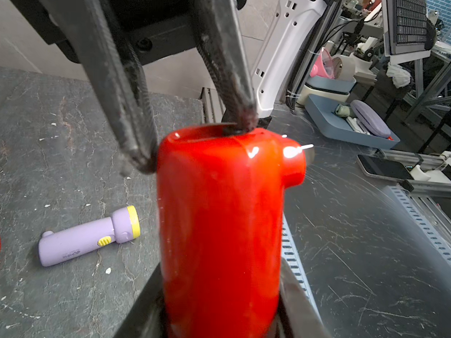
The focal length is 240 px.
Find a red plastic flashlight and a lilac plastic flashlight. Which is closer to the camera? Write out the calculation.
Red plastic flashlight: at (225, 178), depth ≈ 5.7 cm
Lilac plastic flashlight: at (60, 246), depth ≈ 31.3 cm
Comparison: 5.7 < 31.3
Closer: red plastic flashlight
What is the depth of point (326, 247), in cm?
44.5
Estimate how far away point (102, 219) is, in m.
0.351
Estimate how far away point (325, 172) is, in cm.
60.9
